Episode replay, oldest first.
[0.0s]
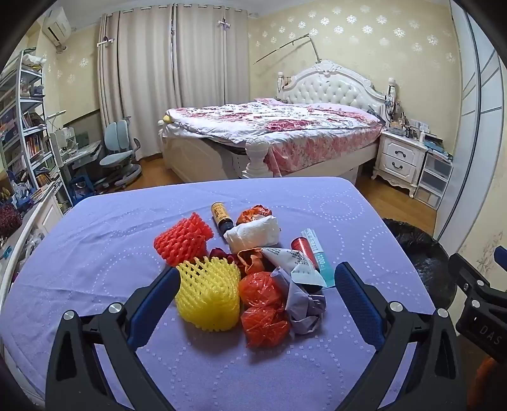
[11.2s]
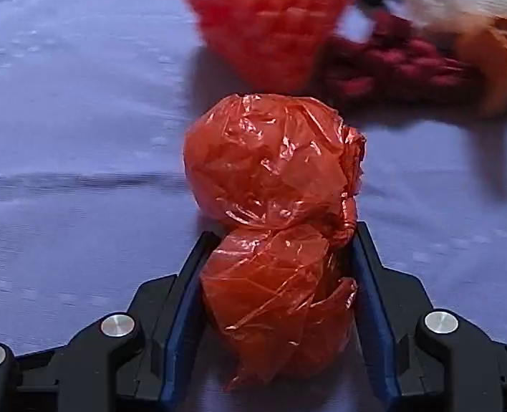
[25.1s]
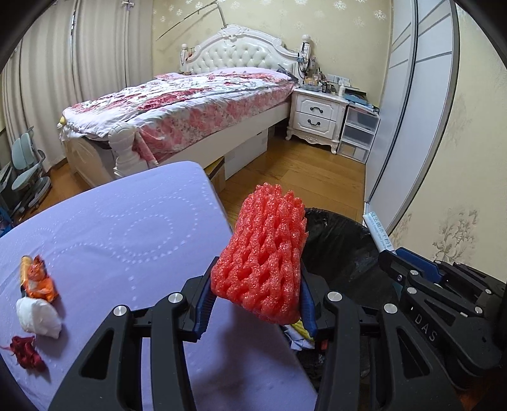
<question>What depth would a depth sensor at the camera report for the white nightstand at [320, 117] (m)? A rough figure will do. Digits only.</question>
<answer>1.58</answer>
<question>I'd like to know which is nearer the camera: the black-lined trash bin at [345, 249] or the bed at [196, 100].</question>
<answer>black-lined trash bin</answer>
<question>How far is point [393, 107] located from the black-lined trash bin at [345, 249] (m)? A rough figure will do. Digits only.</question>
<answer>1.28</answer>
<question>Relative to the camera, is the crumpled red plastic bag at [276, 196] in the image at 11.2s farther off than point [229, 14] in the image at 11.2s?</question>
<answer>No.</answer>
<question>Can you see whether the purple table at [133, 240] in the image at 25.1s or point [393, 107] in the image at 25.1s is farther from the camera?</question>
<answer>point [393, 107] in the image at 25.1s</answer>
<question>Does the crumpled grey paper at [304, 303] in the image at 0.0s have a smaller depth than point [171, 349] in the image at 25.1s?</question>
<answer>No.</answer>
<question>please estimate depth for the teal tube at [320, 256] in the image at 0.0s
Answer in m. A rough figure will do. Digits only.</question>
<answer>0.23</answer>
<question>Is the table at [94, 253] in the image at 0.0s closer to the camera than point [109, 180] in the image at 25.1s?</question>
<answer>Yes.</answer>
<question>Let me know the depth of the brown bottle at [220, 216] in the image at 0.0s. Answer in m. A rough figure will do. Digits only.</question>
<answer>0.29</answer>
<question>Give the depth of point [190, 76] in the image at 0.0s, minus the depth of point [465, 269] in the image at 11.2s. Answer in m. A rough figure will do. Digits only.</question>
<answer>2.17</answer>
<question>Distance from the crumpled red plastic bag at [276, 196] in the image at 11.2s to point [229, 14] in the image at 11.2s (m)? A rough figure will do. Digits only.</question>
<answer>0.06</answer>
